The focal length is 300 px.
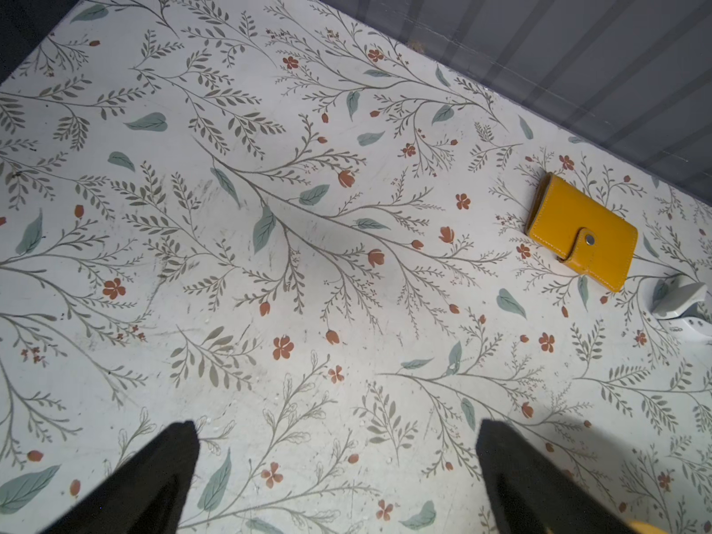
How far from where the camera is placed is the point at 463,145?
32.1cm

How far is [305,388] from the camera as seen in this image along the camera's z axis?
222 millimetres

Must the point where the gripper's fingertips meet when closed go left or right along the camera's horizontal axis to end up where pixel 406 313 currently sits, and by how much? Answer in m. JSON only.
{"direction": "right", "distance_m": 0.049}

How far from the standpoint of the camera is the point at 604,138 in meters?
0.398

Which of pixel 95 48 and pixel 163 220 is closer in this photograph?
pixel 163 220

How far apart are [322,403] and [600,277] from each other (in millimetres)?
283

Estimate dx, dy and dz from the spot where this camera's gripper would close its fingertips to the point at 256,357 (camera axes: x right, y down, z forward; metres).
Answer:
(-0.067, 0.013, 0.123)

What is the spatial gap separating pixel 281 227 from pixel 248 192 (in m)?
0.040

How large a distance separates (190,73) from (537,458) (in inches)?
13.45

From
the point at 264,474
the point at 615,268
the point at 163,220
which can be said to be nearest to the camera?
the point at 264,474

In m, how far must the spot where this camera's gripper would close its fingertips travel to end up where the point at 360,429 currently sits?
0.145

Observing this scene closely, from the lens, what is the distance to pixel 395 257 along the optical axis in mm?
269

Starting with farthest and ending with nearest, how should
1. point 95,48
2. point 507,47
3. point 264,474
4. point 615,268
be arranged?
point 507,47, point 615,268, point 95,48, point 264,474

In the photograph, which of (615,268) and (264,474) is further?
(615,268)

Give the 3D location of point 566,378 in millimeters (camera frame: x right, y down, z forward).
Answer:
(185, 93, 282)

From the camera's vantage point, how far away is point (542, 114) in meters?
0.396

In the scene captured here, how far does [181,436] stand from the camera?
0.284ft

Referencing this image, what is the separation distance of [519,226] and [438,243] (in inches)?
3.61

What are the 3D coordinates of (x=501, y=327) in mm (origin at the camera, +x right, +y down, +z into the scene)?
(128, 51, 278)

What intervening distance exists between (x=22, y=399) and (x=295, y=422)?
0.175 m

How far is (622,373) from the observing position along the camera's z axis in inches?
11.74

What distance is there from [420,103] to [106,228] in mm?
308

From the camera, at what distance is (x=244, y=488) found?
0.196m

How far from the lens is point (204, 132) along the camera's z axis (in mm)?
252

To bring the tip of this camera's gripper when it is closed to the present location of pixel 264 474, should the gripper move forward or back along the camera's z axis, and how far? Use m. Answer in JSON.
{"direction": "forward", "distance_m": 0.106}

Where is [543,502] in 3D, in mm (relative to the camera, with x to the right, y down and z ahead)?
(42, 50, 72)

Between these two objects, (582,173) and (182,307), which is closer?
(182,307)
